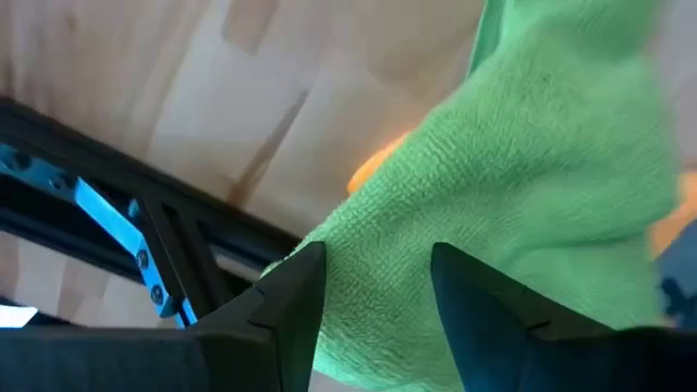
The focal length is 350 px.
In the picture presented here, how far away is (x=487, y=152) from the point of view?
0.360 ft

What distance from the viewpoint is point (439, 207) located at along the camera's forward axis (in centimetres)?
11.1

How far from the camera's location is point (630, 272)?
142 mm

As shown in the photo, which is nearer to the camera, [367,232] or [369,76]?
[367,232]

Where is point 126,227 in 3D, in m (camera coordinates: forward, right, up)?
(0.162, -0.104, -0.013)

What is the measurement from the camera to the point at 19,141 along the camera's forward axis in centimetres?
16.1

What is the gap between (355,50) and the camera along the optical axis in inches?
5.99

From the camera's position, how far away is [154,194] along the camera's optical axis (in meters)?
0.18

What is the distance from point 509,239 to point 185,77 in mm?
155

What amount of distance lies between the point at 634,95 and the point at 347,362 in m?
0.14

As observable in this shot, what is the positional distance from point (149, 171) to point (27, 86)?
66 millimetres

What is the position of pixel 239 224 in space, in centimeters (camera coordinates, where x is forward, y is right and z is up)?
(19.7, -6.3, -1.4)

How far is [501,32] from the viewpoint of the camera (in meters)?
0.13

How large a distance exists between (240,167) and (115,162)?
62 mm

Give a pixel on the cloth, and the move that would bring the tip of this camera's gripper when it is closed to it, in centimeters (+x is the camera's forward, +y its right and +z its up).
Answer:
(380, 305), offset (0.0, -0.1, -1.4)

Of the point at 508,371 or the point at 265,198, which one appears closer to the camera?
the point at 508,371

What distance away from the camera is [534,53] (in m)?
0.12

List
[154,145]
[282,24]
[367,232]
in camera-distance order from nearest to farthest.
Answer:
[367,232]
[282,24]
[154,145]

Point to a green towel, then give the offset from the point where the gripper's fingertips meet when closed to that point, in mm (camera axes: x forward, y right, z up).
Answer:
(546, 163), offset (9, 56, 31)
